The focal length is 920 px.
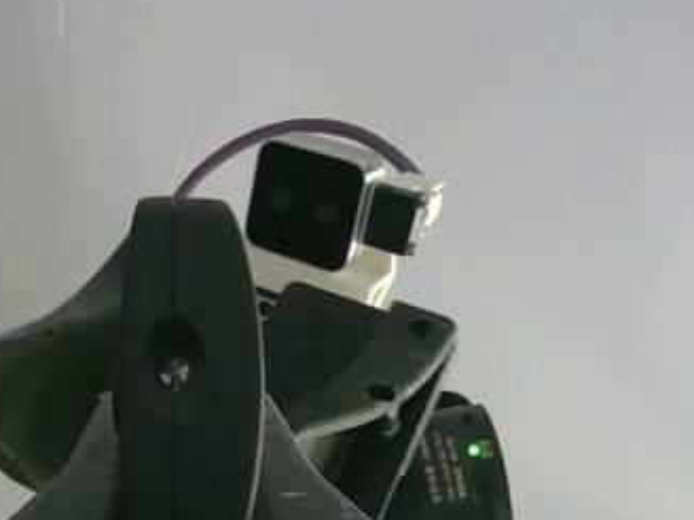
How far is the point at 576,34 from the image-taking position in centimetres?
85.2

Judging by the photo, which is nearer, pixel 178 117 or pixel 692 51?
pixel 178 117

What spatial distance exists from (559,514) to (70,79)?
24.37 inches

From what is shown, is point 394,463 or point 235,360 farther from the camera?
point 394,463

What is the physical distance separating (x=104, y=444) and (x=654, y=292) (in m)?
0.857

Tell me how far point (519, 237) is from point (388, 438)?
0.620 m

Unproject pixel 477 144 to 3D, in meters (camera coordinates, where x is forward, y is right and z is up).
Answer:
(0.847, 0.111, 0.102)

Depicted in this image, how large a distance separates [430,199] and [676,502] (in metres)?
0.729

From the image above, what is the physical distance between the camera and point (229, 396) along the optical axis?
90 millimetres

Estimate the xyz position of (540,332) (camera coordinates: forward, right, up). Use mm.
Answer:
(890, 175, -69)

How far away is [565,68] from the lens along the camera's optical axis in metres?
0.855

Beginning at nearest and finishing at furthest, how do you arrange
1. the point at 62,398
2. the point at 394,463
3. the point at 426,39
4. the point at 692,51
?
the point at 62,398, the point at 394,463, the point at 426,39, the point at 692,51

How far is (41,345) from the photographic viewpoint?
0.235 meters

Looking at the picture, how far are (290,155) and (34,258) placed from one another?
0.506 metres

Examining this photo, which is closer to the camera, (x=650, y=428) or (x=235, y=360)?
(x=235, y=360)

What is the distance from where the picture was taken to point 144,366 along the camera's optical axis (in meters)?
0.089

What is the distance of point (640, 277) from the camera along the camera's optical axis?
0.903 m

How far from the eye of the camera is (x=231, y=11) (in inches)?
30.69

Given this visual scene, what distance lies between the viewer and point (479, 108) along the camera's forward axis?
0.842 meters

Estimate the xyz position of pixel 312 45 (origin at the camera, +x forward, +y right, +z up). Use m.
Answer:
(0.799, -0.033, 0.184)

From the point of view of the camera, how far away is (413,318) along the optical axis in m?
0.288

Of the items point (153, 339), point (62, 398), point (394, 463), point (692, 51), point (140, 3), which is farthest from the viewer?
point (692, 51)

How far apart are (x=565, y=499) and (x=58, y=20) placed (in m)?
0.652
